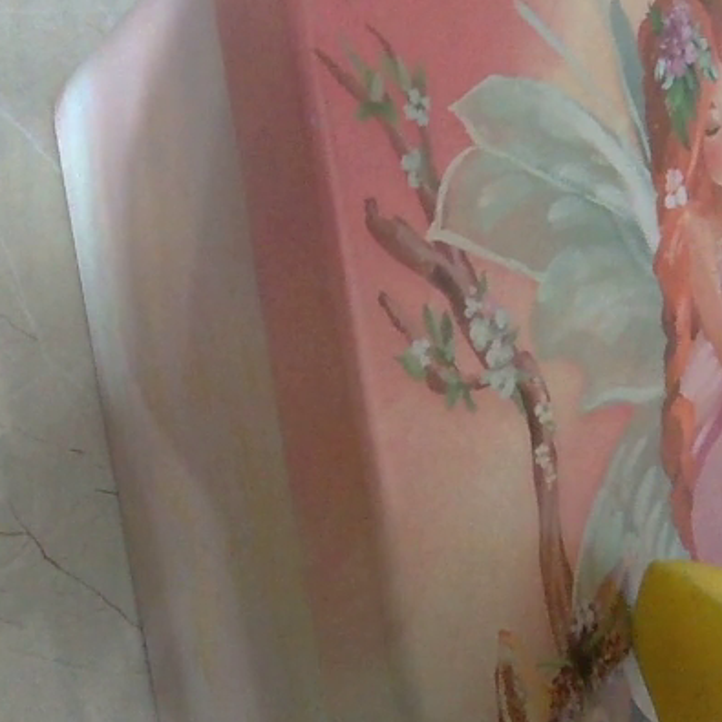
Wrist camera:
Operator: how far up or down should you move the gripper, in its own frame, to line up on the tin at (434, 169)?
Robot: Move the gripper 2.1 inches up.
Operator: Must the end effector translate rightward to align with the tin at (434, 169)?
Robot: Yes
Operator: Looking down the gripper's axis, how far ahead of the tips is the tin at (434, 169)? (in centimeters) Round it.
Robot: 1 centimeter in the pointing direction.
